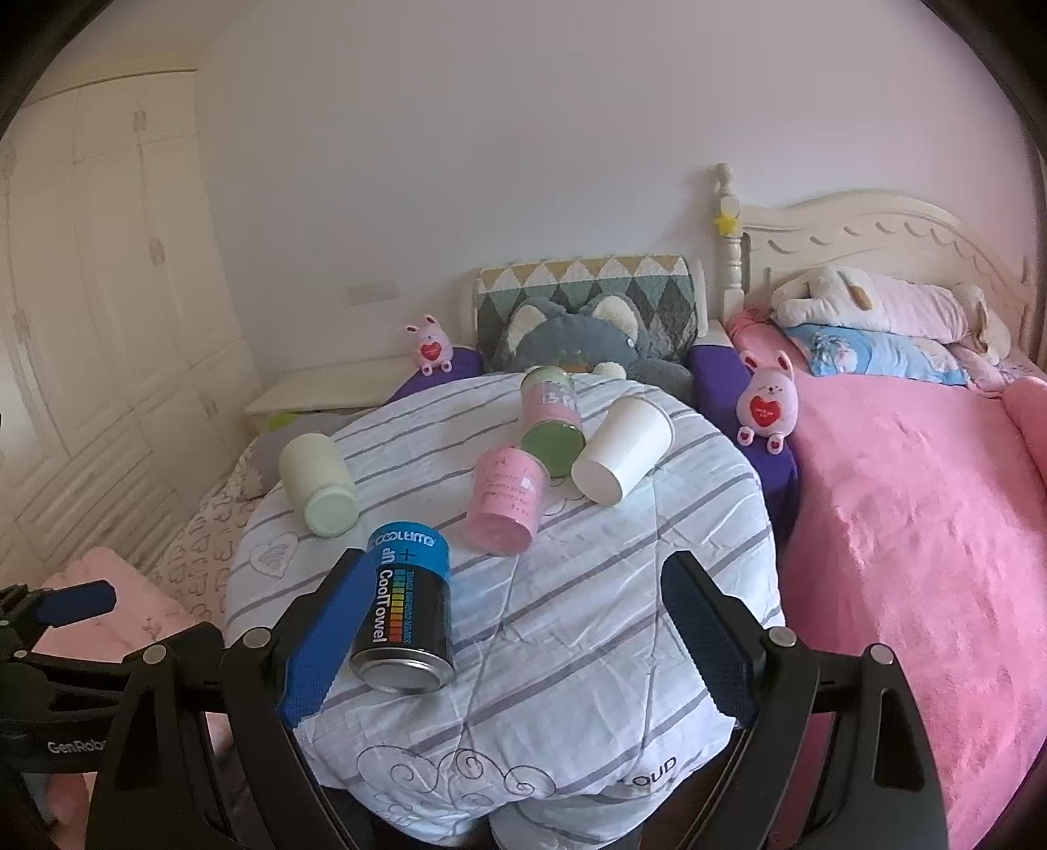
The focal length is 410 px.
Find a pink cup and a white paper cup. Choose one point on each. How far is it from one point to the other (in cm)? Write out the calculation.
Pink cup: pixel (510, 479), depth ≈ 31.3 cm
White paper cup: pixel (634, 435), depth ≈ 34.0 cm
Difference across the image ≈ 11.2 cm
Depth difference = 34.0 - 31.3 = 2.7 cm
Distance = √(difference across the image² + depth difference²) = √(11.2² + 2.7²) = 11.5 cm
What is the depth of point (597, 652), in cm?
23.1
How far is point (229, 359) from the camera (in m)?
1.707
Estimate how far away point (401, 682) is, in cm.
21.3
